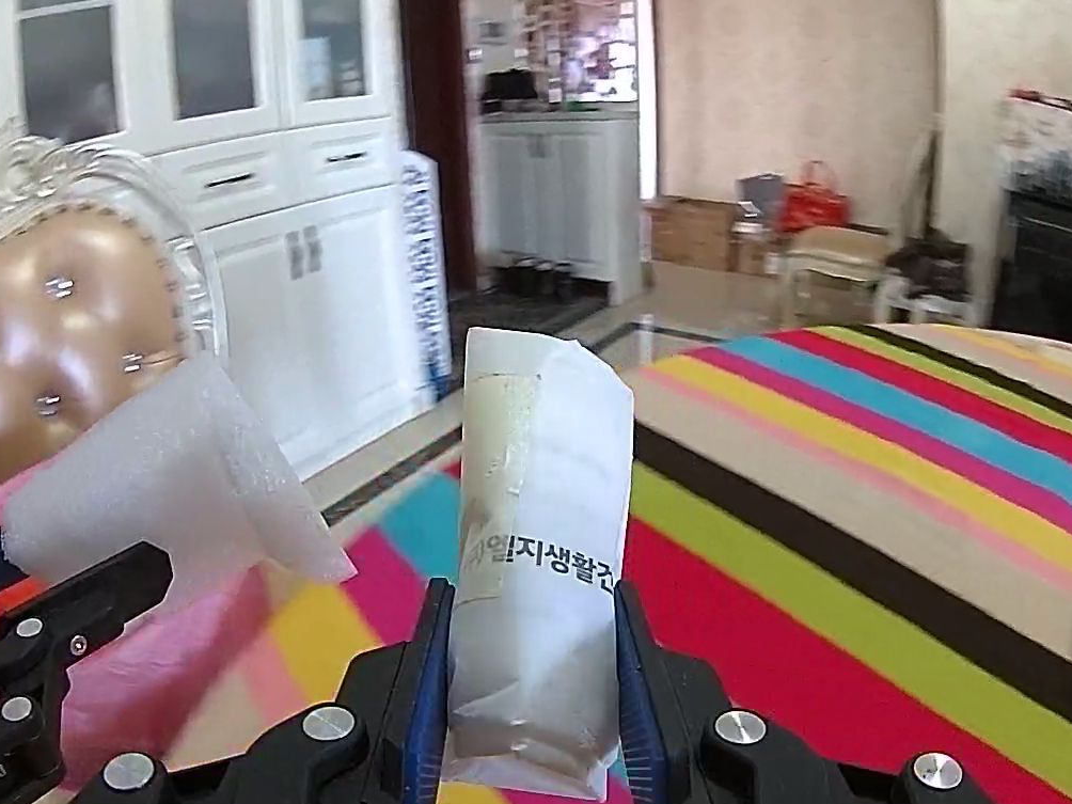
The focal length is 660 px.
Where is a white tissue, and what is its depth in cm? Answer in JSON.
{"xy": [184, 470], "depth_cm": 15.4}
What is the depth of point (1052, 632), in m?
0.269
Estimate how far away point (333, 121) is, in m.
1.624
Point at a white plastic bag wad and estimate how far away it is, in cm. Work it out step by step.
Pixel: (546, 470)
Edge pixels: (459, 560), (620, 568)
Span in pixels = sqrt((620 - 459)^2 + (568 - 560)^2) = 161 px
Physical span ≈ 2.9 cm
Distance = focal length * physical span / span in pixels = 660 * 2.9 / 161 = 11.9 cm
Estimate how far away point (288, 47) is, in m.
1.423
